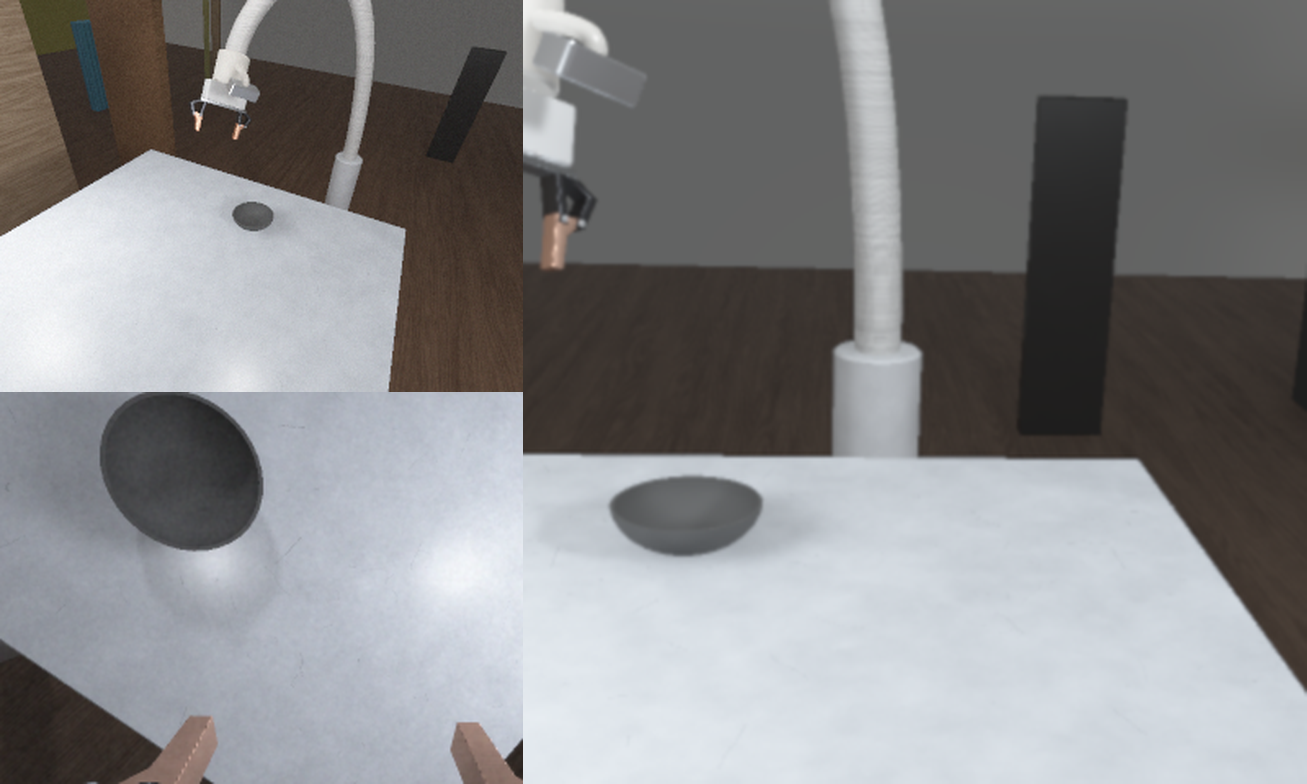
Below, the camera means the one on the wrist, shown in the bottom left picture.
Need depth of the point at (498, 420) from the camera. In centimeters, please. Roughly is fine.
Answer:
Approximately 32 cm
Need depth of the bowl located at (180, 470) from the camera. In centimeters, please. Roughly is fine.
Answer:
Approximately 29 cm
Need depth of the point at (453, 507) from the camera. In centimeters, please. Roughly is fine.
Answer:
Approximately 32 cm
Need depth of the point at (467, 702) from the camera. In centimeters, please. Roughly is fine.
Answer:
Approximately 32 cm
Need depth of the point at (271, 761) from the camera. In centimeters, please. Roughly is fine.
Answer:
Approximately 30 cm
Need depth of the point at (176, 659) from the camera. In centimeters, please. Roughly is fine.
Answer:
Approximately 29 cm
